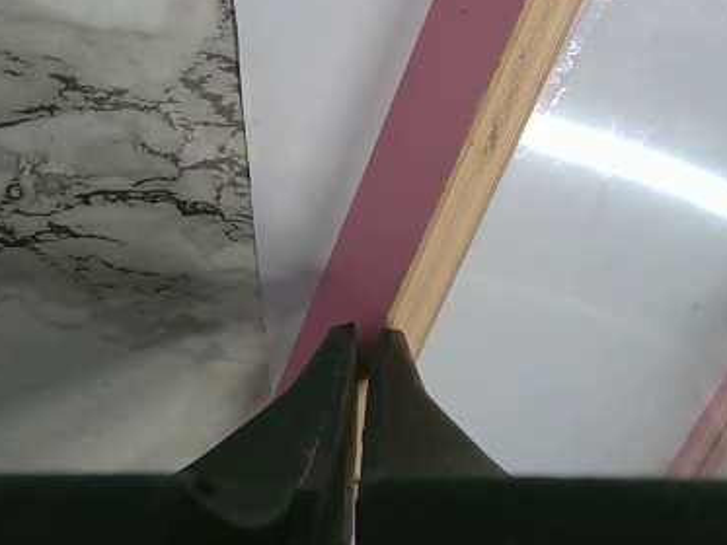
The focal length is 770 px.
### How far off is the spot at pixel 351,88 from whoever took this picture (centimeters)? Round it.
That's 14 centimeters.

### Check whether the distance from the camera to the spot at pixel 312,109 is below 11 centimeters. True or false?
false

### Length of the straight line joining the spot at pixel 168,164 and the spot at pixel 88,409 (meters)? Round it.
About 0.05 meters apart.

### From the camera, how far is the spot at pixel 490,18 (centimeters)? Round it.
Maybe 13 centimeters.

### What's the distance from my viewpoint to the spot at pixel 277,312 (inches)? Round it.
That's 6 inches.

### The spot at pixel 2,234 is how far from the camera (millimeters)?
Maybe 113 millimeters.

